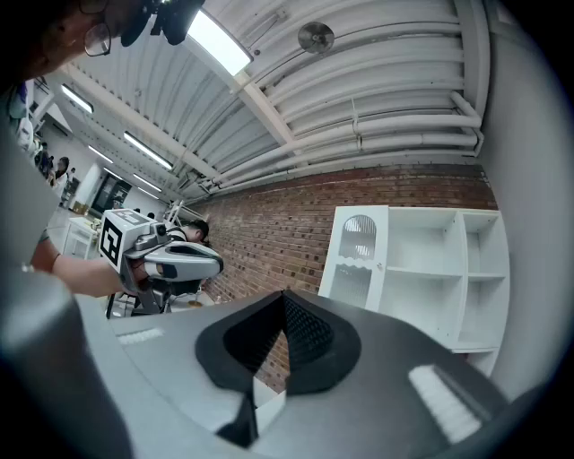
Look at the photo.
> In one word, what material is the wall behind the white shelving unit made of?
Brick
> What is the Euclidean distance between point (210, 122) and the door seen at (356, 255)?
It's about 2.30m.
> Need the farther of the door seen at (356, 255) and point (200, 122) from the camera.
Probably point (200, 122).
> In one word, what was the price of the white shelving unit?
Unknown
> Find the distance between point (227, 279) and the camera.
Estimated at 1.63m.
> How far off is point (378, 175) from whoever took this picture?
It's roughly 1.05m from the lens.
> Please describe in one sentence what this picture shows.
A wide-angle view past a gripper's jaws shows a white shelving unit in front of a brick wall, with a person on the left holding a white device that bears a black-and-white square marker.
